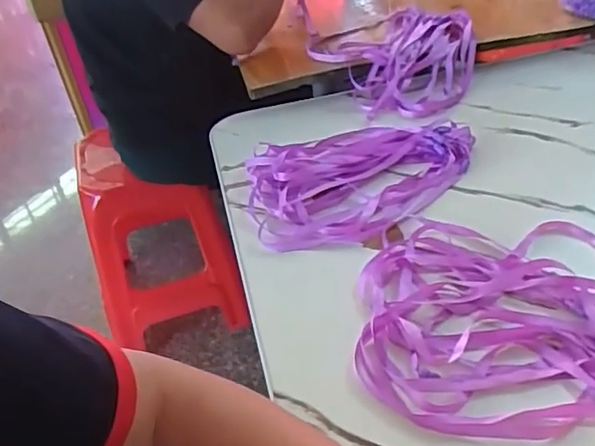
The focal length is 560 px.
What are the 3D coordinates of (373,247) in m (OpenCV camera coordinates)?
(0.077, 0.025, 0.570)

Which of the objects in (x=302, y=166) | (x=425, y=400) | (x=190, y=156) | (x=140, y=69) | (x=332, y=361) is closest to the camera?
(x=425, y=400)

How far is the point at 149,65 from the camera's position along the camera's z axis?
40.28 inches

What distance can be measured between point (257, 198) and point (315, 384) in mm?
238

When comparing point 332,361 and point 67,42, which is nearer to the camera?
point 332,361

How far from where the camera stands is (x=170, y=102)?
1051 millimetres

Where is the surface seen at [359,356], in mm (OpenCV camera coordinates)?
(50, 108, 455)

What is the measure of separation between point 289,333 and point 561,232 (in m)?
0.284

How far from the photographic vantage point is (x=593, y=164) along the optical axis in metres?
0.628

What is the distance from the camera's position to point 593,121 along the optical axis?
2.341ft

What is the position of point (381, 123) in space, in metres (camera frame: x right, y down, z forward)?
(0.117, -0.138, 0.779)

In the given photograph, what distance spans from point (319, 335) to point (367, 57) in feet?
1.595

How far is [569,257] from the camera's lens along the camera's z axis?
1.724ft

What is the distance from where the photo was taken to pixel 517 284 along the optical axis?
0.491 m

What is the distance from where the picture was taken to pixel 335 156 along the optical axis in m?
0.689

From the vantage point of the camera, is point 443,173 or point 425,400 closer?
point 425,400

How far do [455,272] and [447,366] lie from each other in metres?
0.114

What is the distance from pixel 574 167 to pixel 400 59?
0.323 m

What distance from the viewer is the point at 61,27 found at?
1.509 m

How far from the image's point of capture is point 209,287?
4.504 ft

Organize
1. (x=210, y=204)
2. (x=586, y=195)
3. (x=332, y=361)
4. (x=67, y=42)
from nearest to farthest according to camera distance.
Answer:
(x=332, y=361), (x=586, y=195), (x=210, y=204), (x=67, y=42)

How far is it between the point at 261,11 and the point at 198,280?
703 mm

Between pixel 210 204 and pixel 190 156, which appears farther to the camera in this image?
pixel 210 204
